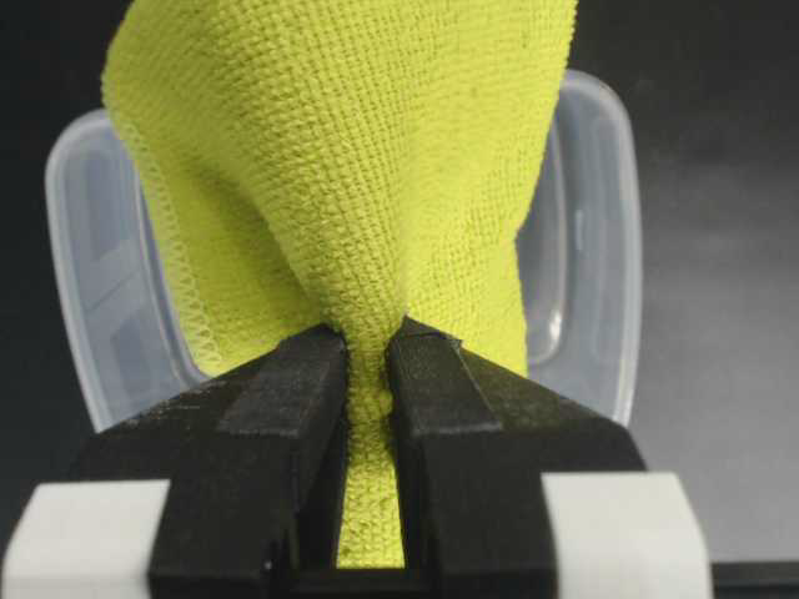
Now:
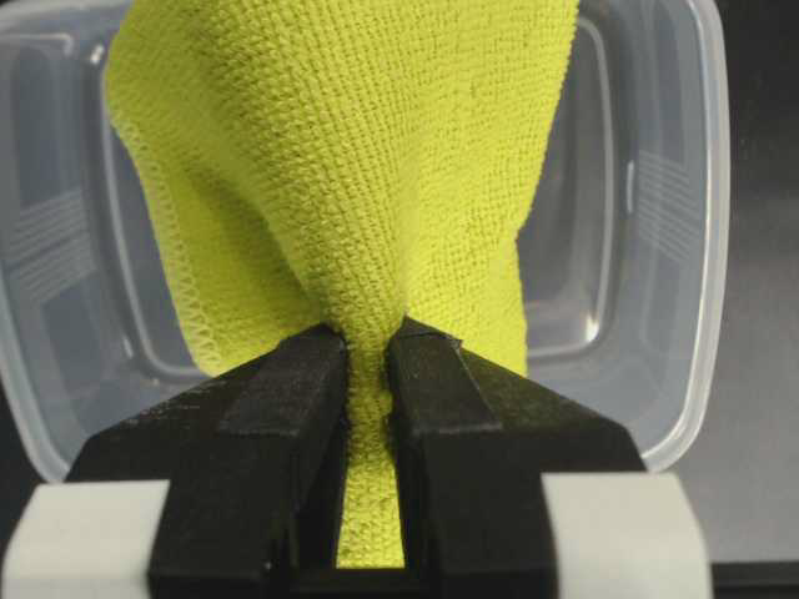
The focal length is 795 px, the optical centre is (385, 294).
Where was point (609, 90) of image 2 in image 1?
[563, 154]
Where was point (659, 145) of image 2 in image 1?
[601, 202]
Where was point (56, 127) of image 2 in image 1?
[117, 189]
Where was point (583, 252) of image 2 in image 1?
[543, 283]
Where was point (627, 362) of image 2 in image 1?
[577, 372]
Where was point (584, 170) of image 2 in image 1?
[544, 217]
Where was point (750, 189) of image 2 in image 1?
[682, 229]
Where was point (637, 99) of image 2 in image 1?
[585, 162]
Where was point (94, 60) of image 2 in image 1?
hidden
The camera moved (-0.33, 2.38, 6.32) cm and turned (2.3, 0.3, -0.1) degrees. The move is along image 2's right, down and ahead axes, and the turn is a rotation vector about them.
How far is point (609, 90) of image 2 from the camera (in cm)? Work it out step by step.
Same point in image 1: (563, 154)
Lens distortion: small
Corrected for the turn = (563, 154) rotated by (-2.3, -0.3, 0.1) degrees = (558, 187)
Parallax in y = 187 - 90 = 97 px
Pixels from centre = 187 - 294 = -107 px
Depth = (focal length * move down - pixels from centre * move ahead) / parallax = (795 * 2.38 - (-107) * 6.32) / 97 = (1892.1 - (-676.24)) / 97 = 2568.34 / 97 = 26.5 cm
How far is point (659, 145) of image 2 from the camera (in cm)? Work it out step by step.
Same point in image 1: (601, 202)
Lens distortion: small
Corrected for the turn = (601, 202) rotated by (-2.3, -0.3, 0.1) degrees = (596, 235)
Parallax in y = 235 - 145 = 90 px
Pixels from centre = 235 - 294 = -59 px
Depth = (focal length * move down - pixels from centre * move ahead) / parallax = (795 * 2.38 - (-59) * 6.32) / 90 = (1892.1 - (-372.88)) / 90 = 2264.98 / 90 = 25.2 cm
